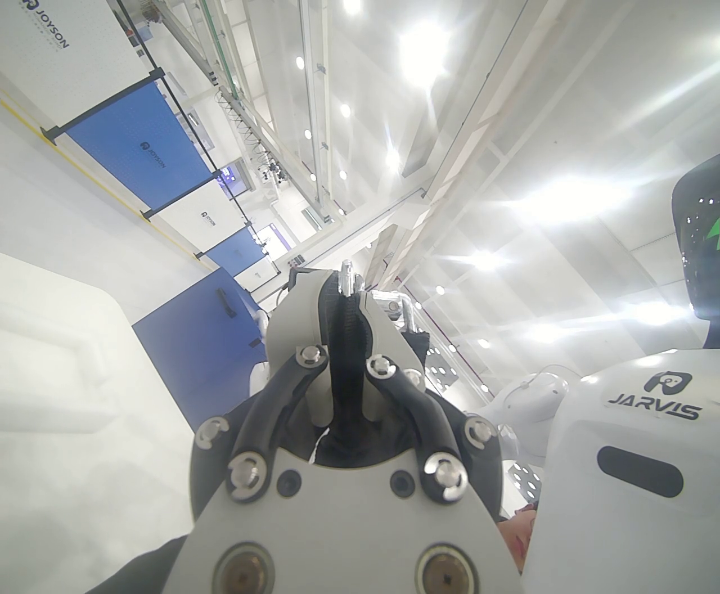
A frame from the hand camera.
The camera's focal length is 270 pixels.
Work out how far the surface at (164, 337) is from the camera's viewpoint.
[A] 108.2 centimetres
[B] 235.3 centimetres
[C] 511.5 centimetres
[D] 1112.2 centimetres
[A]
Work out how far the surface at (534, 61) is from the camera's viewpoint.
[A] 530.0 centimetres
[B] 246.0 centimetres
[B]
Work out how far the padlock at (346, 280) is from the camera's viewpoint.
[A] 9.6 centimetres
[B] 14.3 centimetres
[B]
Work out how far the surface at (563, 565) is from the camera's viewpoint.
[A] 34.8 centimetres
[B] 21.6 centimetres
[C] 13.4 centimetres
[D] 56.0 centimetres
[B]
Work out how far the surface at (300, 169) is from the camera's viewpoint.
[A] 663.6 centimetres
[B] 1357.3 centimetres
[A]
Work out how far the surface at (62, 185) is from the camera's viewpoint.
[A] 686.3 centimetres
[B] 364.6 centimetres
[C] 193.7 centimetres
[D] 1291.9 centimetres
[C]
